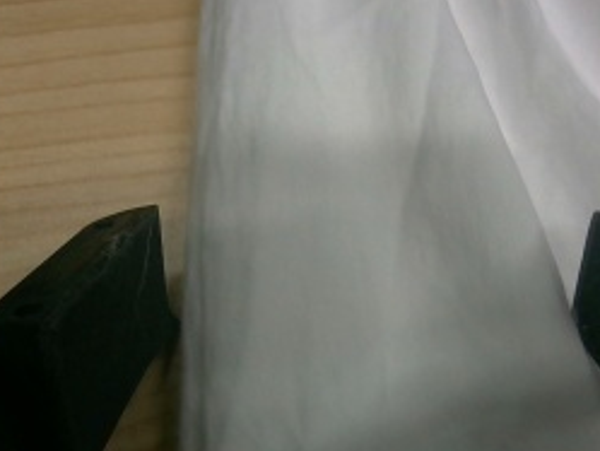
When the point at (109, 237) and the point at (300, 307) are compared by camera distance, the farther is the point at (300, 307).
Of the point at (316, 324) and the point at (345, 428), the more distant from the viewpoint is the point at (316, 324).
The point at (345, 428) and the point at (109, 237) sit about 6 cm from each other.
